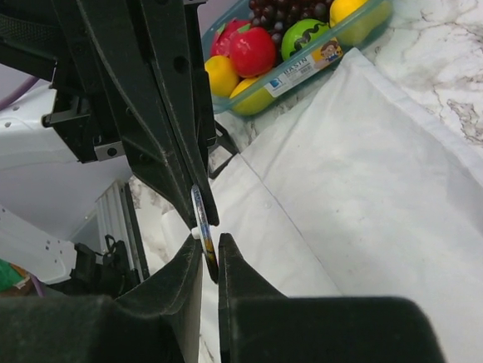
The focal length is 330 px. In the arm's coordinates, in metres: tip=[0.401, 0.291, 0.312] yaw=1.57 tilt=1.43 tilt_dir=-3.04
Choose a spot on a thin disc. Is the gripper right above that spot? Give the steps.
Thin disc: at (199, 214)
Where the gripper would land: (212, 240)
Gap right in the image ≈ 0.002 m
Gap up in the image ≈ 0.008 m
Image right, in the arm's axes = (cos(yaw), sin(yaw)) = (cos(1.57), sin(1.57)) = (0.001, 1.000)
Image up, in the arm's axes = (-sin(yaw), cos(yaw)) = (-1.000, 0.001)
Move = gap right × image right + gap up × image up = 0.002 × (0.001, 1.000) + 0.008 × (-1.000, 0.001) = (-0.008, 0.002) m
Target = tip + move = (0.401, 0.291) + (-0.008, 0.002) = (0.393, 0.293) m
Length of the move = √((-0.008)² + 0.002²) = 0.008 m
Lined up (within 0.02 m)? 0.008 < 0.02, so yes
